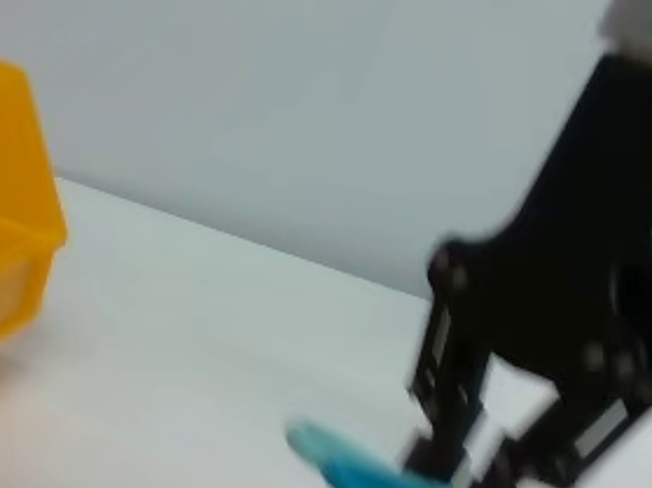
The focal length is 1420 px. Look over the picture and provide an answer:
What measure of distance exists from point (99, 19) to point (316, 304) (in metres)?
0.242

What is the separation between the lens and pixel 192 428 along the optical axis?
57.9cm

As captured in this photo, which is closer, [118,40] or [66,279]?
[66,279]

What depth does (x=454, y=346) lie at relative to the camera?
0.428 metres

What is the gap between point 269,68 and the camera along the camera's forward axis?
0.880m

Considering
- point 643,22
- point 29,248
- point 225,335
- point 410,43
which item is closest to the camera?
point 643,22

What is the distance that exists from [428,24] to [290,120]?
0.334 ft

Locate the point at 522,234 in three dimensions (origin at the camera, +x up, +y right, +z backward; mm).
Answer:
(3, 54, -402)

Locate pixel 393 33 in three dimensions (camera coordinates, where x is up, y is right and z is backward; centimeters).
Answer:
(12.7, 4.0, -86.5)

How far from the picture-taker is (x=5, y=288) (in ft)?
1.726

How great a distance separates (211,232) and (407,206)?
0.122 meters

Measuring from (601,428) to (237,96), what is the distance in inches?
20.35

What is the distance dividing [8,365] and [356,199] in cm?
35.2

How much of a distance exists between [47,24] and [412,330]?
1.013 ft

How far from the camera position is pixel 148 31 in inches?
34.87

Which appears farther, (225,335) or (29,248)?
(225,335)

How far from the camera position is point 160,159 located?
90.4 cm

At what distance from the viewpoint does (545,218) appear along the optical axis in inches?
15.65

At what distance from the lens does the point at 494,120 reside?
0.868 metres

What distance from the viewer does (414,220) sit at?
2.915ft

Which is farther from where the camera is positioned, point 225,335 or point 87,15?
point 87,15

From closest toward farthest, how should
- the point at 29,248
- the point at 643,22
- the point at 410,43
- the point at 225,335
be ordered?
the point at 643,22 < the point at 29,248 < the point at 225,335 < the point at 410,43

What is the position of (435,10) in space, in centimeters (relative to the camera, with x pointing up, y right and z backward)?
(13.9, 6.5, -85.8)
